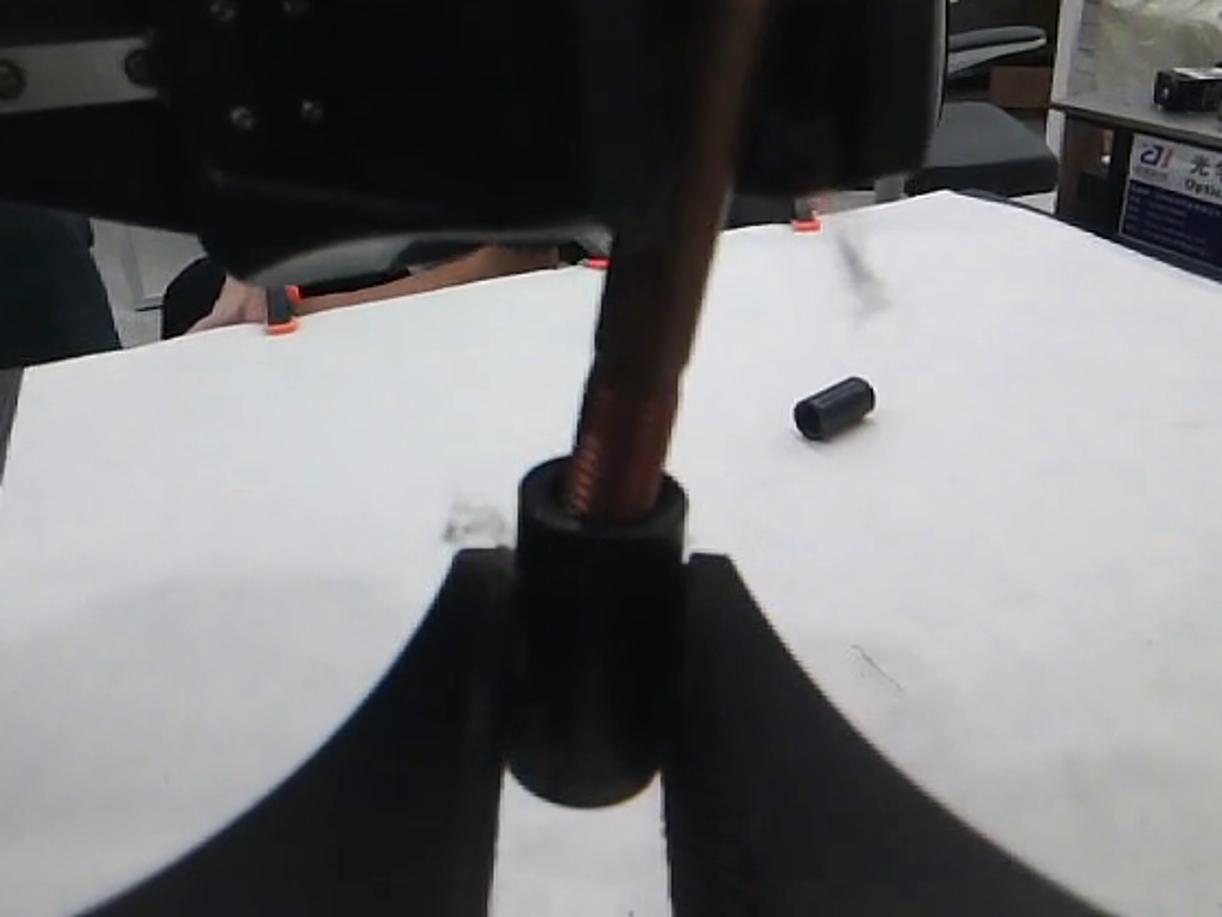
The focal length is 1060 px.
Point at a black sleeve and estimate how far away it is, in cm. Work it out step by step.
Position in the image: (595, 621)
Opposite edges: (578, 808), (604, 524)
Size in pixels = √((604 - 578)² + (808 - 524)²) = 285 px
Actual size ≈ 2.8 cm
Distance from the camera = focal length × actual size / size in pixels = 1060 × 2.8 / 285 = 10.4 cm
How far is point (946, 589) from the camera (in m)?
0.346
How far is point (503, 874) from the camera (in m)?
0.063
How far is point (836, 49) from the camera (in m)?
0.086
